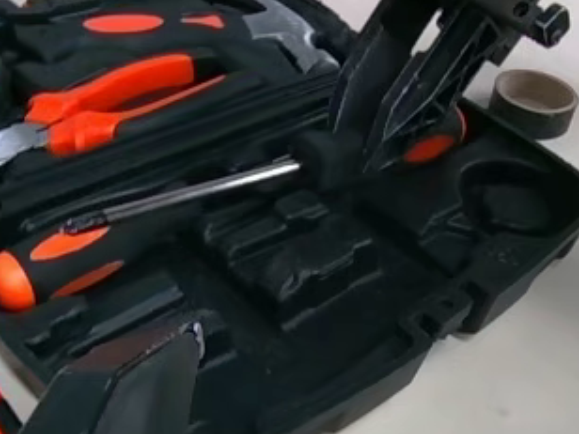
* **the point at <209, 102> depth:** 35 centimeters
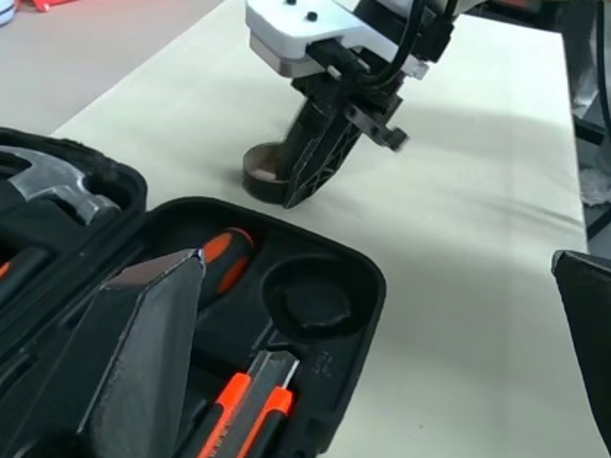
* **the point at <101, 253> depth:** 29 centimeters
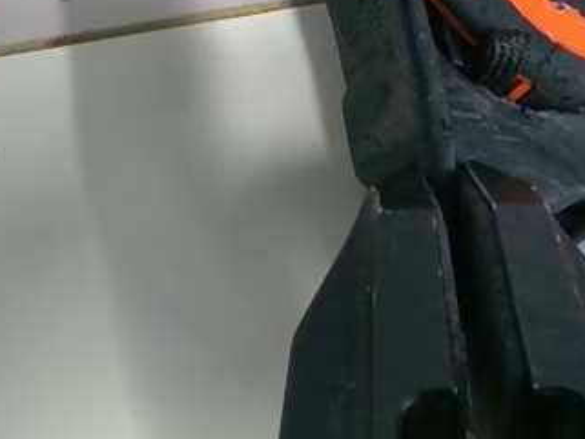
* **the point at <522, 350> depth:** 6 centimeters
